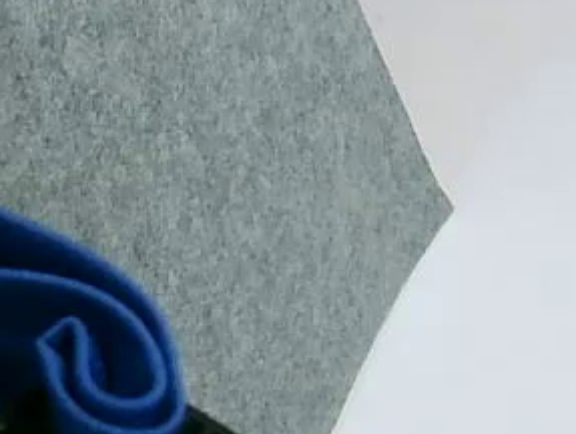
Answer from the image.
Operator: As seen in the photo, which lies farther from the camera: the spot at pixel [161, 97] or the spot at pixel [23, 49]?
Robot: the spot at pixel [161, 97]
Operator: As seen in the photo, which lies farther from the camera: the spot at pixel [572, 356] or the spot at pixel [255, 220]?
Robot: the spot at pixel [572, 356]
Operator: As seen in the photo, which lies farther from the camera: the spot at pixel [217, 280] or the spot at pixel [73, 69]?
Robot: the spot at pixel [217, 280]
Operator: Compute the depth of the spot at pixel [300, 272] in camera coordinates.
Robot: 49 cm
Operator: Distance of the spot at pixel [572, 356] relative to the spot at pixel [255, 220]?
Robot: 20 cm
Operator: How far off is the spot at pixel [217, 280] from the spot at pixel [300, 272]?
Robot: 7 cm
